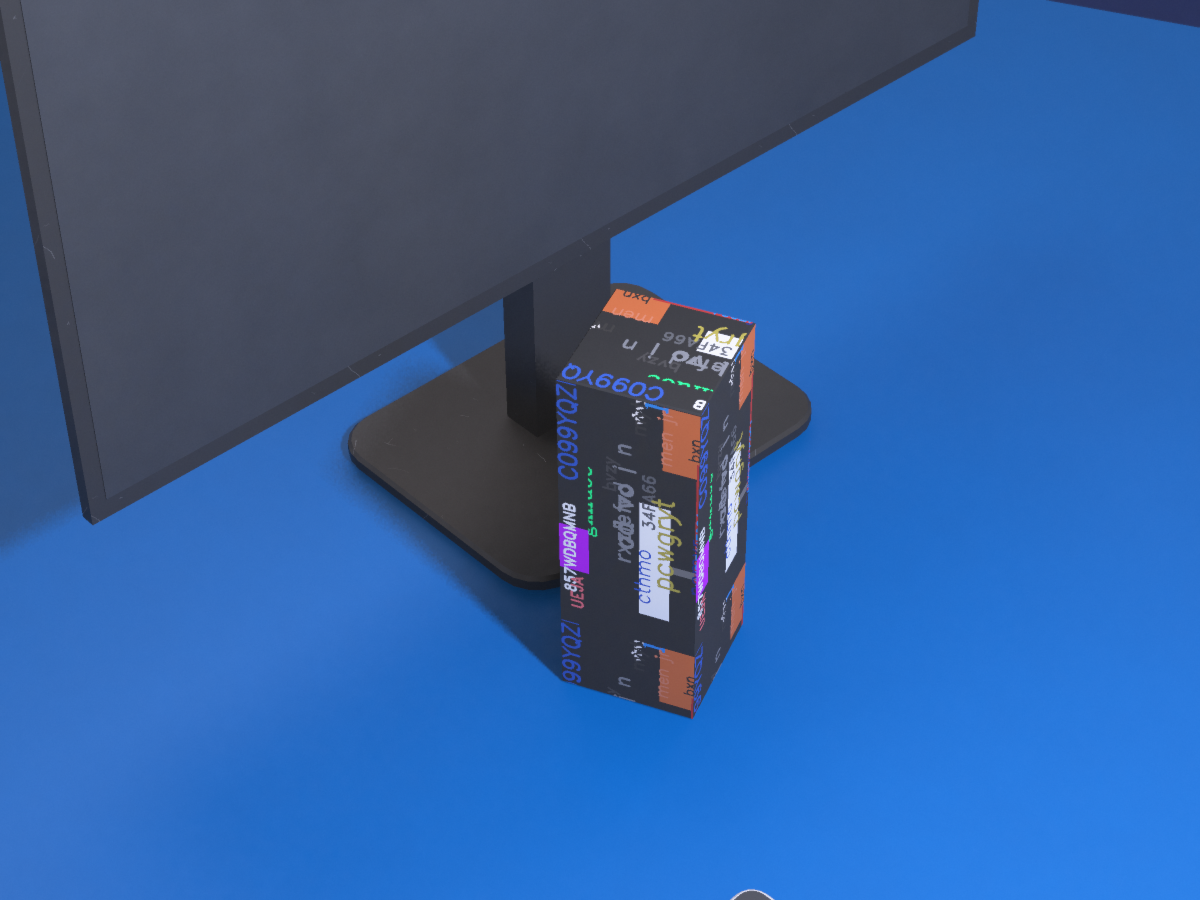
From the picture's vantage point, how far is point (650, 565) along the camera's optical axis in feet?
4.079

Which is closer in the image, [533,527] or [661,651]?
[661,651]

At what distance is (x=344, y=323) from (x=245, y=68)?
0.167 meters

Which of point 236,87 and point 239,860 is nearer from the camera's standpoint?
point 236,87

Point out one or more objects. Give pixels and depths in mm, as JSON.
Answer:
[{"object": "monitor", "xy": [391, 213], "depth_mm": 1258}]

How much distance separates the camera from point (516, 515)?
1.399 m

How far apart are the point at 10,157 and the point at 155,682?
484mm

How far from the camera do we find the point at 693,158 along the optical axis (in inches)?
55.23

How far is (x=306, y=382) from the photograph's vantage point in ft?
4.185

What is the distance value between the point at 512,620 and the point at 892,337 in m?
0.315

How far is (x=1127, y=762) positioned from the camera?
1277 mm

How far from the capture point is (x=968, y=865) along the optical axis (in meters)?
1.229

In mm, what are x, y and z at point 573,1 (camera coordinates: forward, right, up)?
(1274, -13, 216)

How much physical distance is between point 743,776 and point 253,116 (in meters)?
0.391

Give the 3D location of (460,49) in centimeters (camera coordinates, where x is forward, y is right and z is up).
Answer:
(123.5, -6.5, 18.7)

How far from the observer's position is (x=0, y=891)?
4.005 feet

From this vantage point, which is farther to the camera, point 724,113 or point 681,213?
point 681,213

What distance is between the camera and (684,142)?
139.1cm
